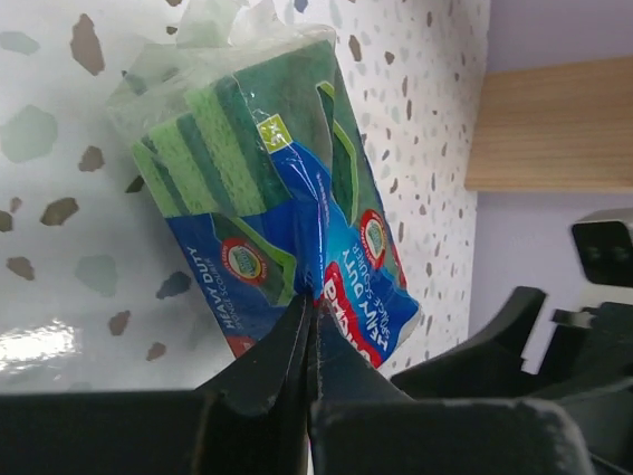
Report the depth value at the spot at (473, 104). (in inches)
Roughly 24.1 in.

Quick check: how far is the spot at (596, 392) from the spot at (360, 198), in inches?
The distance is about 4.9 in.

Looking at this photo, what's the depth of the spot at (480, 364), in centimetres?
About 24.3 cm.

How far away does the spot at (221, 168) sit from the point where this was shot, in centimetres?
I'd estimate 13.6 cm.

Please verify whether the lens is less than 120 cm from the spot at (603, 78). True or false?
True.

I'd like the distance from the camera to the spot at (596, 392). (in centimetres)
17.0 cm, roughly.

